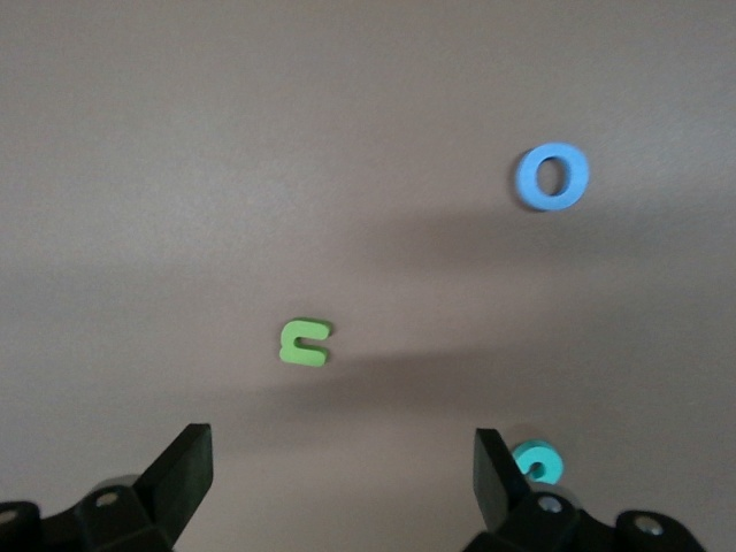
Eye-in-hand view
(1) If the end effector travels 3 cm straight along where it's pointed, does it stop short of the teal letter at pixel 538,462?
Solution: yes
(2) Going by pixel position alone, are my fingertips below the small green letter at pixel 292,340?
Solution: Yes.
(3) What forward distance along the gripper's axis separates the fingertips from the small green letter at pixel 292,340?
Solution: Depth-wise, along the approach, the small green letter at pixel 292,340 lies in front of the fingers by 7.3 cm.
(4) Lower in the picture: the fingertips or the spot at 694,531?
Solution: In the picture, the spot at 694,531 appears lower than the fingertips.
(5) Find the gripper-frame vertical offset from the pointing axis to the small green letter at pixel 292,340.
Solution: The up/down offset of the small green letter at pixel 292,340 from the tool axis, in the gripper frame, is 2.4 cm up.
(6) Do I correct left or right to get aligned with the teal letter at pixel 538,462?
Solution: Aligning the TCP with the teal letter at pixel 538,462 requires a shift to the right.
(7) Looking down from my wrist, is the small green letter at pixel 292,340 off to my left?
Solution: yes
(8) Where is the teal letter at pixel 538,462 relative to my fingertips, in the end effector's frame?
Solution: The TCP reaches the teal letter at pixel 538,462 after a tool-frame translation of 10.1 cm right, 4.3 cm down and 7.2 cm forward.
